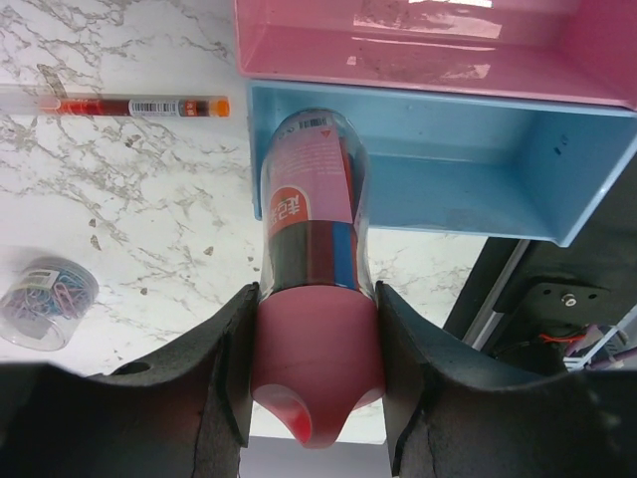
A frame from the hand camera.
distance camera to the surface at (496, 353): 14.6 in
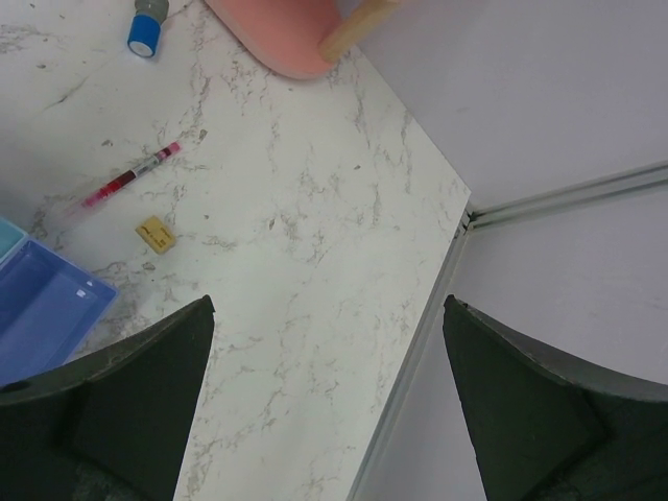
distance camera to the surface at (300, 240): 20.4 in
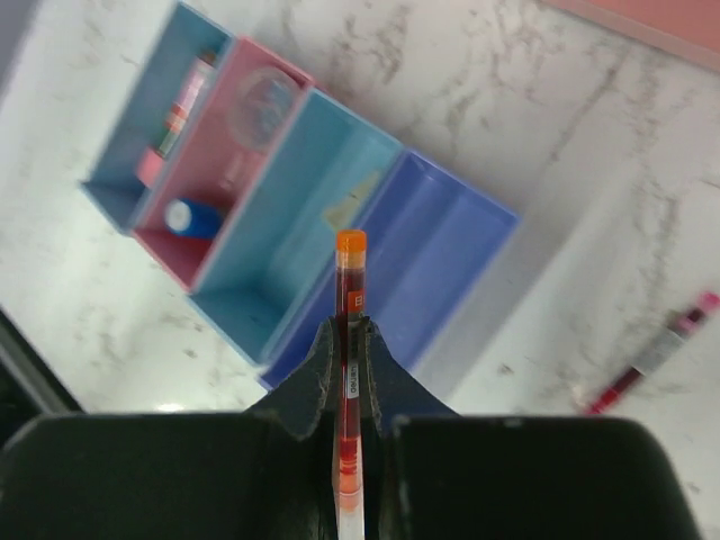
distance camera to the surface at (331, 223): 13.2 in
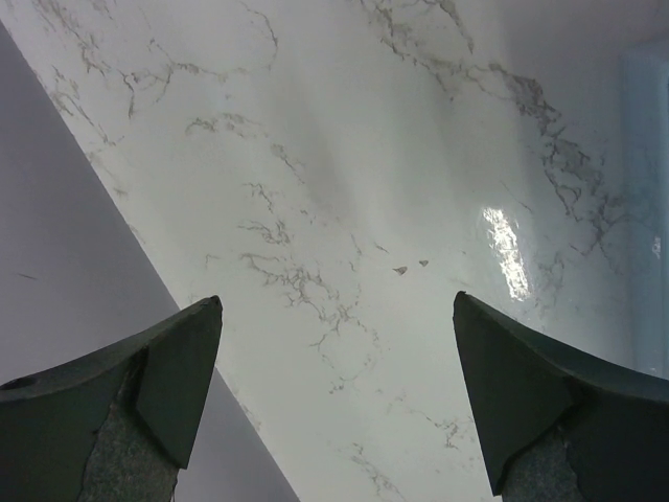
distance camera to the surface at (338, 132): 7.8 in
